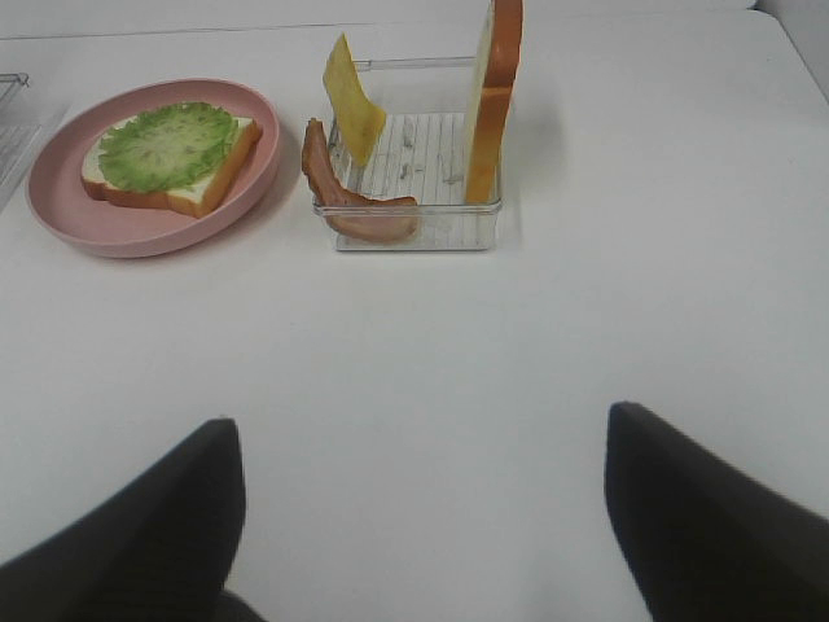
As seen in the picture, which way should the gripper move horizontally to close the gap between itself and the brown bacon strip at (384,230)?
left

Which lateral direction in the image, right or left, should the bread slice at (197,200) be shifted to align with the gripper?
right

